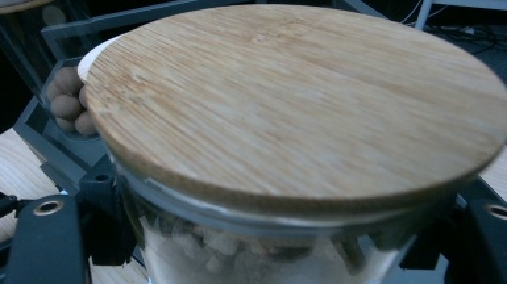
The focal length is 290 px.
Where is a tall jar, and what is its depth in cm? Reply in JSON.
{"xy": [26, 1], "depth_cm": 17.2}
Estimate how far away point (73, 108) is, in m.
0.23
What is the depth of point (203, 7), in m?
0.32
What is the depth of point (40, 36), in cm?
18.6
